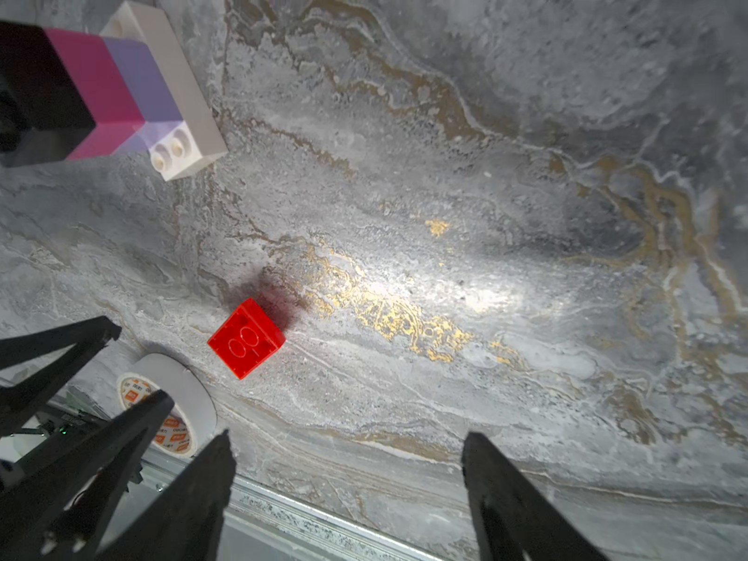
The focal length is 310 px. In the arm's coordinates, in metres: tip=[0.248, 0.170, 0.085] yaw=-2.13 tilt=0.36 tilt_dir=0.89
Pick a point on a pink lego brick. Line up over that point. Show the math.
Pink lego brick: at (82, 51)
Spot straight below the gripper: (407, 316)
Error right in the picture ~ -0.116 m
Error up in the picture ~ 0.107 m
Picture right, in the arm's axes = (cos(yaw), sin(yaw)) = (cos(-2.13), sin(-2.13)) = (-0.531, -0.848)
Picture up, in the arm's axes = (-sin(yaw), cos(yaw)) = (0.848, -0.531)
Move = error right * picture right + error up * picture up = -0.116 * (-0.531, -0.848) + 0.107 * (0.848, -0.531) = (0.152, 0.042) m
Target = tip + move = (0.248, 0.170) + (0.152, 0.042) = (0.400, 0.212) m
Length of the move = sqrt(0.152**2 + 0.042**2) = 0.158 m
Lined up before the move (within 0.02 m)? 0.158 >= 0.02, so no
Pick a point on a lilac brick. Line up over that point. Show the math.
Lilac brick: at (133, 57)
Spot straight below the gripper: (407, 316)
Error right in the picture ~ -0.117 m
Error up in the picture ~ 0.108 m
Picture right, in the arm's axes = (cos(yaw), sin(yaw)) = (cos(-2.13), sin(-2.13)) = (-0.531, -0.848)
Picture up, in the arm's axes = (-sin(yaw), cos(yaw)) = (0.848, -0.531)
Move = error right * picture right + error up * picture up = -0.117 * (-0.531, -0.848) + 0.108 * (0.848, -0.531) = (0.154, 0.042) m
Target = tip + move = (0.248, 0.170) + (0.154, 0.042) = (0.402, 0.212) m
Length of the move = sqrt(0.154**2 + 0.042**2) = 0.160 m
Lined up before the move (within 0.02 m)? 0.160 >= 0.02, so no
